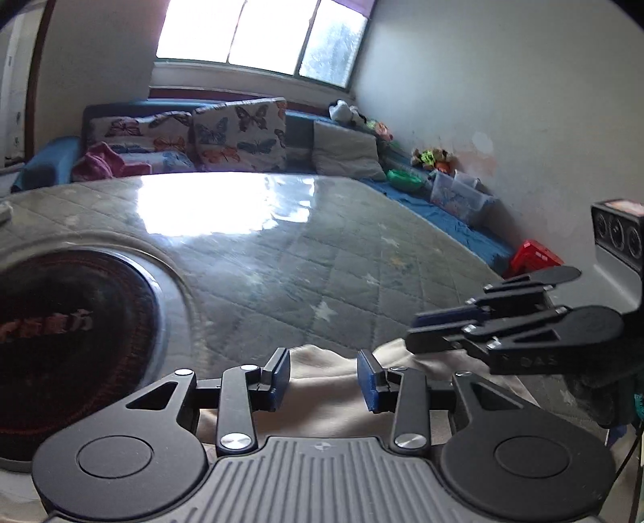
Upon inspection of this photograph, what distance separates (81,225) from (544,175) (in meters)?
2.276

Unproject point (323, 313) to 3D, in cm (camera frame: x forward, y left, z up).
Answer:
(25.7, 0.0, -2.7)

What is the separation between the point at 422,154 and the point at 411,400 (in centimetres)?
251.7

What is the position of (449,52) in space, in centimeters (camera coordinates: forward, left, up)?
(179.8, -105.6, 193.1)

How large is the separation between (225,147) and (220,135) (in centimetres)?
8.2

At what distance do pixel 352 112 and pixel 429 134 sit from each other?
67.3cm

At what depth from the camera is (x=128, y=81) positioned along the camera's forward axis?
3.891 ft

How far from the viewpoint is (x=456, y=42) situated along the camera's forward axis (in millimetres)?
1715

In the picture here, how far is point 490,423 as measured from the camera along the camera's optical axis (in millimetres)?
60

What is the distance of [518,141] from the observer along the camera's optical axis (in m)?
1.616

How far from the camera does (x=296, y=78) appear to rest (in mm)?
2397

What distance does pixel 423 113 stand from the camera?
2185mm

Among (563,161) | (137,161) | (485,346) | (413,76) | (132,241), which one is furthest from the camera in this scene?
(413,76)

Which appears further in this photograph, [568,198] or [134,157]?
[568,198]

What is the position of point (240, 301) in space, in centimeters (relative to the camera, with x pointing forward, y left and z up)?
(24.1, 6.9, -1.6)

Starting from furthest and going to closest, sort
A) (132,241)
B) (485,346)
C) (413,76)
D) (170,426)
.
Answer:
1. (413,76)
2. (132,241)
3. (485,346)
4. (170,426)

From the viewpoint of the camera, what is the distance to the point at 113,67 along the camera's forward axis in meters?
1.065

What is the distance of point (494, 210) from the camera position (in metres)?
1.897

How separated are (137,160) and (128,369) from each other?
1.424m

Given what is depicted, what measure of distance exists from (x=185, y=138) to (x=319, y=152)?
0.969m

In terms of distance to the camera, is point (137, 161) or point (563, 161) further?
point (563, 161)

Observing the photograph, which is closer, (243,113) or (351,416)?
(351,416)

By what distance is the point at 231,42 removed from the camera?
1.891 metres
